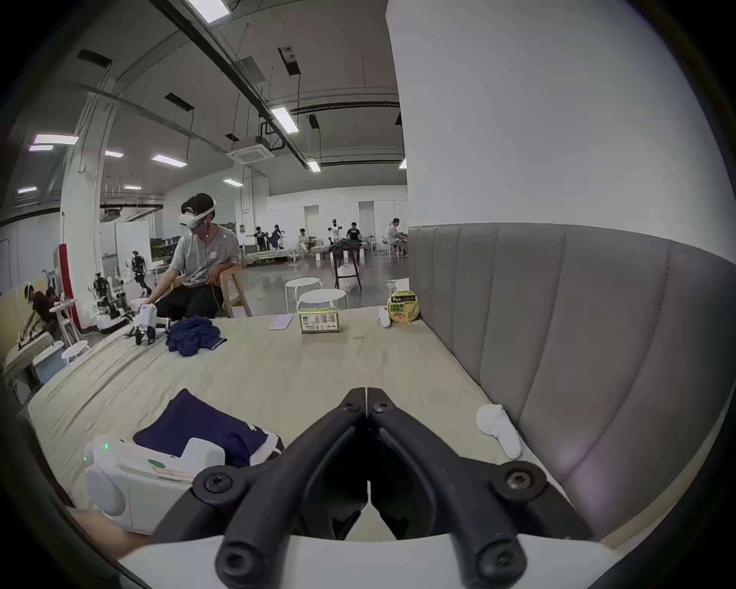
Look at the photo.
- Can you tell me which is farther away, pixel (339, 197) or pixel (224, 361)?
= pixel (339, 197)
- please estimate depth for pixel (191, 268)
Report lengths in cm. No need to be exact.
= 126
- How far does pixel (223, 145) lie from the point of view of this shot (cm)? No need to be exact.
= 607
